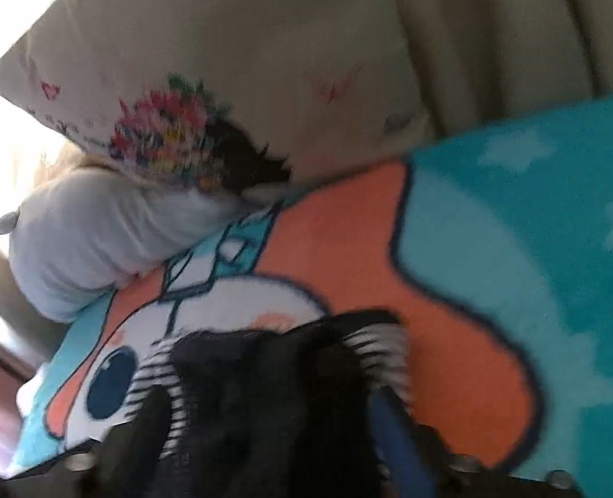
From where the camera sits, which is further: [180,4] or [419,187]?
[419,187]

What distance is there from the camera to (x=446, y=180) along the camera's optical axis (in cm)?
24.7

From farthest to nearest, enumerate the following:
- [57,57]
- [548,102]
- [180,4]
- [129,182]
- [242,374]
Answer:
[129,182] → [548,102] → [57,57] → [180,4] → [242,374]

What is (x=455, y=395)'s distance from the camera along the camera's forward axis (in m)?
0.144

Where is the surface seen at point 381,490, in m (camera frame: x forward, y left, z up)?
(0.120, -0.034, -0.097)

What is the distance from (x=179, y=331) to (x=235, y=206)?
14.1 cm

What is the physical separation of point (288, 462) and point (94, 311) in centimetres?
49.1

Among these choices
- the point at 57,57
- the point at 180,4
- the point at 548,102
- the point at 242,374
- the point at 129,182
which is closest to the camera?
the point at 242,374

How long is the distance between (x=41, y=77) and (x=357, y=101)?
0.871ft

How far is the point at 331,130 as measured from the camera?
0.272 meters

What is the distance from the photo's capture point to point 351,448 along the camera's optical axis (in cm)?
12.1

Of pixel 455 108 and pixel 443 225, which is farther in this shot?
pixel 455 108

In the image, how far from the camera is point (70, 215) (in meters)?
0.359

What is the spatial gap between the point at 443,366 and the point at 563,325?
2.54 inches

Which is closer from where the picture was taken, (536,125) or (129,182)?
(536,125)

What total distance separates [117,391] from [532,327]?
346 millimetres

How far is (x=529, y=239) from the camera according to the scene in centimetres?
17.8

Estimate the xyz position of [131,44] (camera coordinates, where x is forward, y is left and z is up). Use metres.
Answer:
(0.194, 0.113, 0.145)

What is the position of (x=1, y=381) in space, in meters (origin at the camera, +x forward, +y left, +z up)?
(1.262, 1.589, -0.642)

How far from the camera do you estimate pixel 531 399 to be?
12.2cm

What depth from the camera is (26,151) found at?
0.477 m

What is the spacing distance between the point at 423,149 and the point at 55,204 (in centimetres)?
41.6

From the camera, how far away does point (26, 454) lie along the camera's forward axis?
12.25 inches
